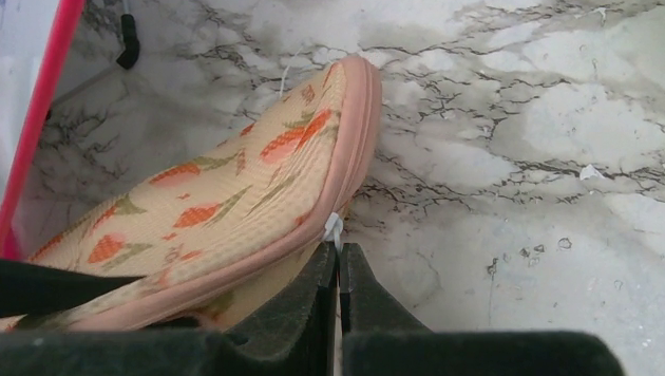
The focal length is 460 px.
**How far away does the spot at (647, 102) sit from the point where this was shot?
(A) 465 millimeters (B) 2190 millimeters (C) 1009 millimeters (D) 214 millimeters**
D

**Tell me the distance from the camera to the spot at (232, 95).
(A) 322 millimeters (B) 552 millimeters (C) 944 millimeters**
A

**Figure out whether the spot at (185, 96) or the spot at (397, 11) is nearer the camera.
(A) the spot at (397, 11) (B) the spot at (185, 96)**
A

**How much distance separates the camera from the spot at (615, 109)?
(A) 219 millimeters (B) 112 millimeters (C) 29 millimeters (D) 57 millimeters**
A

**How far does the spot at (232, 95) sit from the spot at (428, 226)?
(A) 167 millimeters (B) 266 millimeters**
A

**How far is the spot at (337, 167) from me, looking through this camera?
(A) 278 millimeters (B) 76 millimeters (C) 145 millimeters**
C

